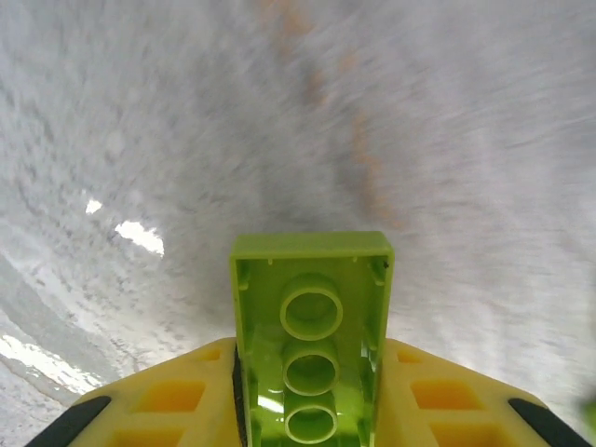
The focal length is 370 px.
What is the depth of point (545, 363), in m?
0.122
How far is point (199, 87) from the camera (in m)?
0.084
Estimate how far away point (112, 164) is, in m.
0.087
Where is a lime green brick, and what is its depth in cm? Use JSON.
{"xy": [311, 291], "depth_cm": 7.5}
